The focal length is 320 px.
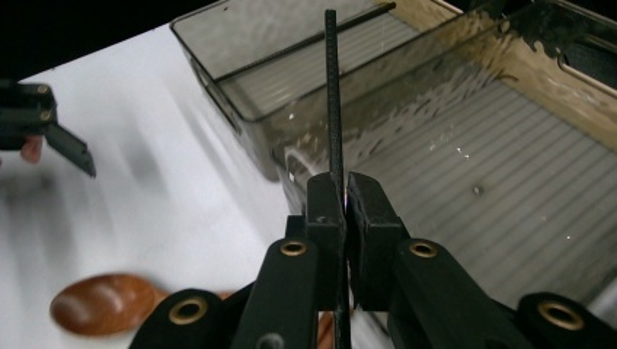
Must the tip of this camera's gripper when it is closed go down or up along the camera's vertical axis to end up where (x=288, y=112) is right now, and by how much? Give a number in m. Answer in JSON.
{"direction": "up", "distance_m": 0.048}

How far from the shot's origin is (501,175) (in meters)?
0.249

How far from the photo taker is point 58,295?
0.209 meters

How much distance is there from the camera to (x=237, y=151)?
0.288 m

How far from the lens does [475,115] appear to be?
285 mm

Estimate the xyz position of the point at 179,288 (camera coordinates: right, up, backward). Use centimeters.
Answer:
(-9.1, -8.1, -22.3)

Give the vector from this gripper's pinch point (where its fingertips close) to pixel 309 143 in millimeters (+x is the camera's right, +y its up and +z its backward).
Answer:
(-8, 27, -97)

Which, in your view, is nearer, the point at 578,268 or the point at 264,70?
the point at 578,268

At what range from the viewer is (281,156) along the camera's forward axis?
184 millimetres

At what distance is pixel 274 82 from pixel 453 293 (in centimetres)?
30.9

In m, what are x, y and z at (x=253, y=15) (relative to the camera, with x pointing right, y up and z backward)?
(-0.054, 0.160, -0.315)

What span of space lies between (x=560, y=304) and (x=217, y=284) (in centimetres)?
20.7

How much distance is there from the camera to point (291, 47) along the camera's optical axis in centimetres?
35.7

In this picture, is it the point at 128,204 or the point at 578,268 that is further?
the point at 128,204

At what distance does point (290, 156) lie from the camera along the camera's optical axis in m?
0.199

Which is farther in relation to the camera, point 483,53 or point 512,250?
point 483,53

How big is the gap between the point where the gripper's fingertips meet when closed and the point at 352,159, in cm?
15.5

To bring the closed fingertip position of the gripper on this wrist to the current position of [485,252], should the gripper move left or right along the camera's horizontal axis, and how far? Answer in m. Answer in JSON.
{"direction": "right", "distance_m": 0.114}

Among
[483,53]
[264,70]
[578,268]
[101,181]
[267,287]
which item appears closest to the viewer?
[267,287]

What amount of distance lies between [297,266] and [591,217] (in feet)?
0.859

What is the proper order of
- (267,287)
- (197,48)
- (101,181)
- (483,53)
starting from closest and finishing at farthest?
(267,287) → (483,53) → (101,181) → (197,48)

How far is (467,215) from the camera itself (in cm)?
23.3

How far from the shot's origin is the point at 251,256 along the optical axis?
231mm

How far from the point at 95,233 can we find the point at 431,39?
1.019ft

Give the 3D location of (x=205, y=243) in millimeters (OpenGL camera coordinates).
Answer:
(-78, -53, -241)

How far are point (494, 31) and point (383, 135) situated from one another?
0.114m

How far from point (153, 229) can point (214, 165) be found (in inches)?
2.85
